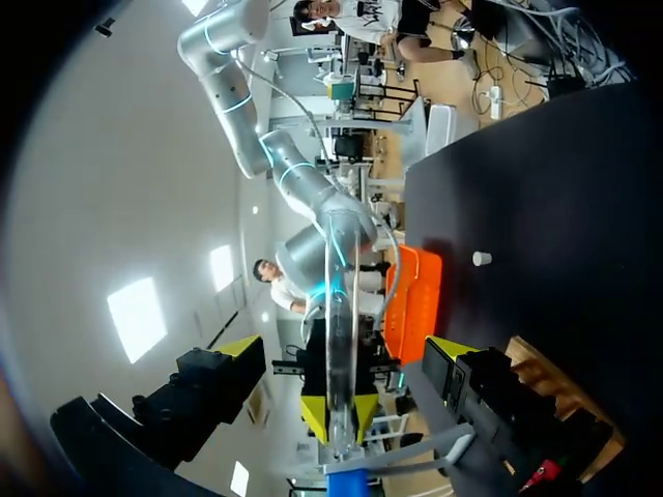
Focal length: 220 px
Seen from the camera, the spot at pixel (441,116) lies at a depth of 1.21 m.
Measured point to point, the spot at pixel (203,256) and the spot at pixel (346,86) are 2.68 m apart.
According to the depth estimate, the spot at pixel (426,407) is 0.47 m from the camera.
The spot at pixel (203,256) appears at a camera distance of 2.45 m.
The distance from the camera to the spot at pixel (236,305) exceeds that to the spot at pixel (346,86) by 1.56 m.
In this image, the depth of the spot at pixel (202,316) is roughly 2.30 m.
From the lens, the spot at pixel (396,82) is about 2.47 m away.
